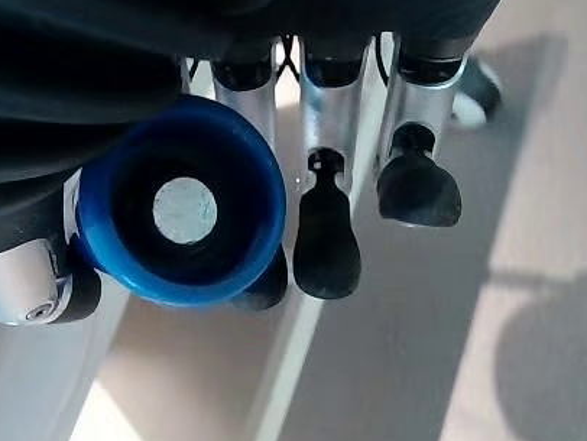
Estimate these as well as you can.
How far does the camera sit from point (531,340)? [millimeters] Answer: That's 478 mm.
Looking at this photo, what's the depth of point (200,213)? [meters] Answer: 0.083 m from the camera.
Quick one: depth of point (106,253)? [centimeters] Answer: 7.5 cm, roughly.
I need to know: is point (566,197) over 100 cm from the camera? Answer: no
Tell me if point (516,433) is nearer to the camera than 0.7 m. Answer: yes
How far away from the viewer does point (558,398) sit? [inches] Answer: 17.3 in.
